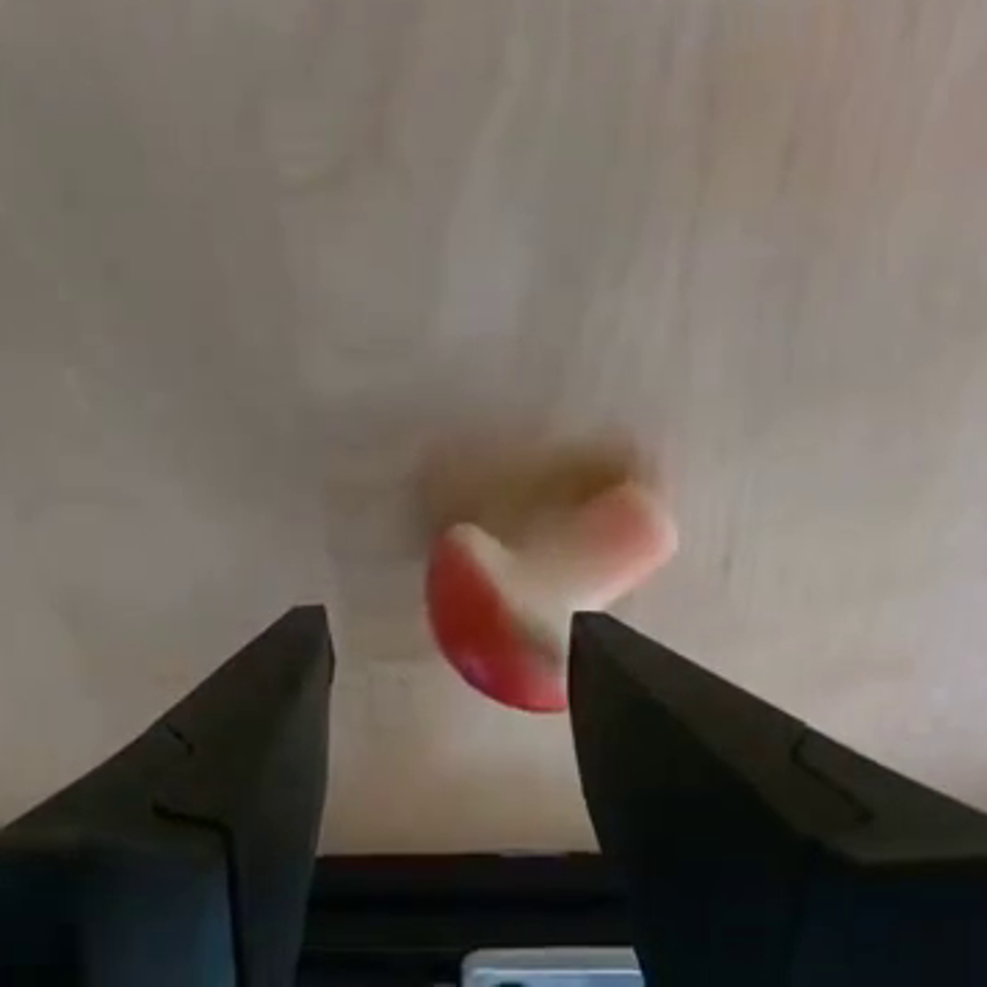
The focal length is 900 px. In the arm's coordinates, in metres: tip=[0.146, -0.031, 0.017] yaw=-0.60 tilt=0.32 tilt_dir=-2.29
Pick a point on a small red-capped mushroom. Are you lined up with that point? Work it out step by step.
Small red-capped mushroom: at (507, 595)
Going straight down, the gripper lands at: (452, 543)
Gap right in the image ≈ 0.007 m
Gap up in the image ≈ -0.004 m
Image right, in the arm's axes = (cos(yaw), sin(yaw)) = (cos(-0.60), sin(-0.60)) = (0.825, -0.565)
Image up, in the arm's axes = (-sin(yaw), cos(yaw)) = (0.565, 0.825)
Move = gap right × image right + gap up × image up = 0.007 × (0.825, -0.565) + (-0.004) × (0.565, 0.825) = (0.004, -0.007) m
Target = tip + move = (0.146, -0.031) + (0.004, -0.007) = (0.150, -0.038) m
Length of the move = √(0.004² + (-0.007)²) = 0.008 m
Lined up (within 0.02 m)? 0.008 < 0.02, so yes
